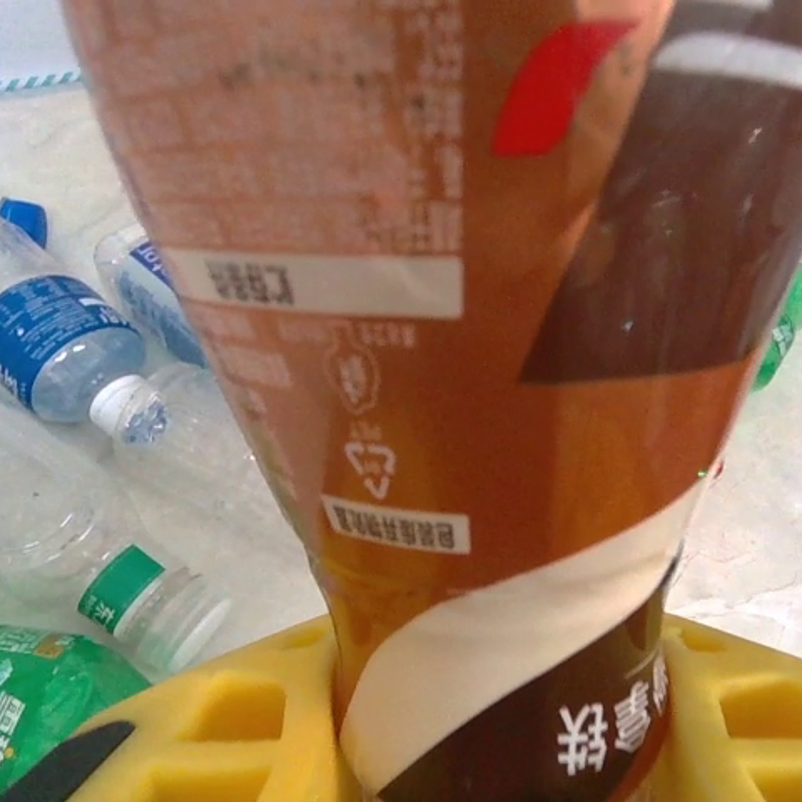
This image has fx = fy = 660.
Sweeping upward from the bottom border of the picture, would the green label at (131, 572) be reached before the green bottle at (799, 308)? Yes
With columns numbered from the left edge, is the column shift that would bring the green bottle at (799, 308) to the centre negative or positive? Negative
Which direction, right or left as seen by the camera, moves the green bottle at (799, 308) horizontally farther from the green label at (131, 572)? Right
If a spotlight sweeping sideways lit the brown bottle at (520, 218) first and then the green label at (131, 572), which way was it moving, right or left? Left
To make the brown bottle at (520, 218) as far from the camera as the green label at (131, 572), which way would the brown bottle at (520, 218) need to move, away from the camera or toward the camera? Away from the camera
